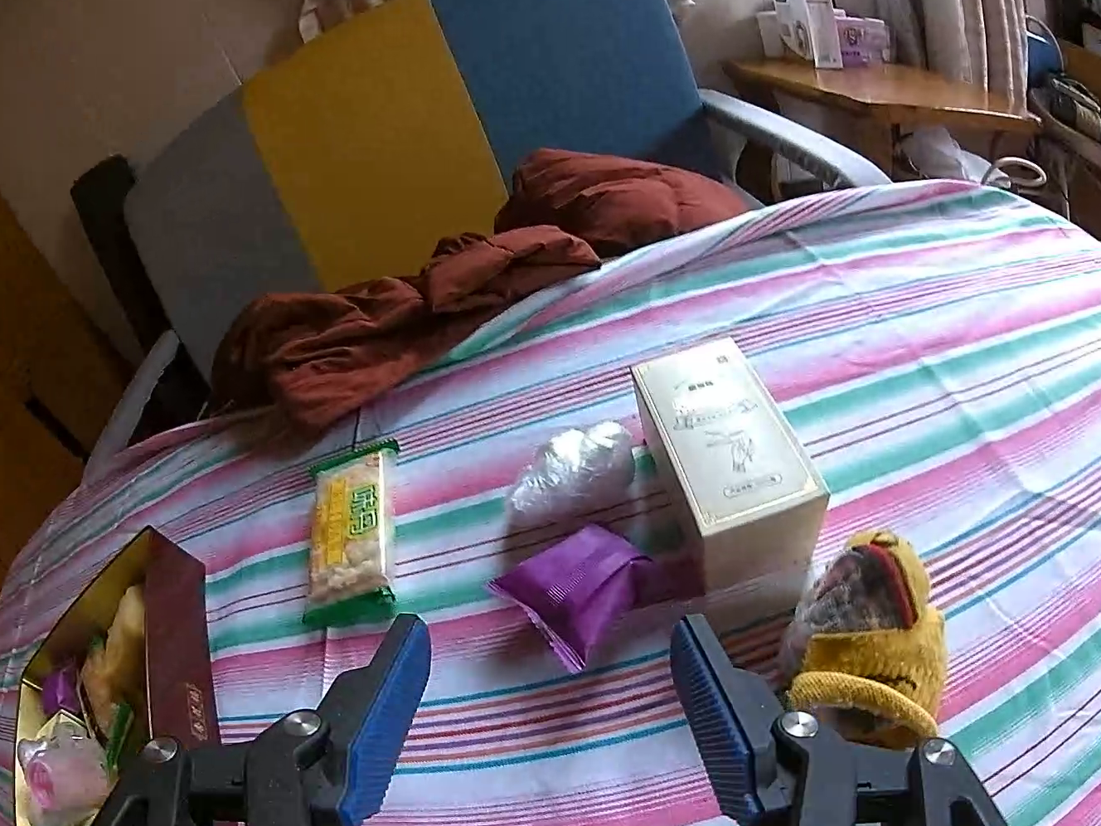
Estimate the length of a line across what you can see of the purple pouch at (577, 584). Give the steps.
True size ≈ 4.9 cm
Endpoints: (536, 625), (624, 539)
Apparent size = √((624 − 536)² + (625 − 539)²) = 123 px
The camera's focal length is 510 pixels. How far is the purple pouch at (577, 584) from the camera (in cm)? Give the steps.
Depth = focal length × true size / apparent size = 510 × 4.9 / 123 = 20.3 cm
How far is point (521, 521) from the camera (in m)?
0.254
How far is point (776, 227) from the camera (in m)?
0.333
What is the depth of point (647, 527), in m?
0.234
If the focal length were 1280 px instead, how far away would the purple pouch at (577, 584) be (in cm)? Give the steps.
Depth = focal length × true size / apparent size = 1280 × 4.9 / 123 = 51.0 cm
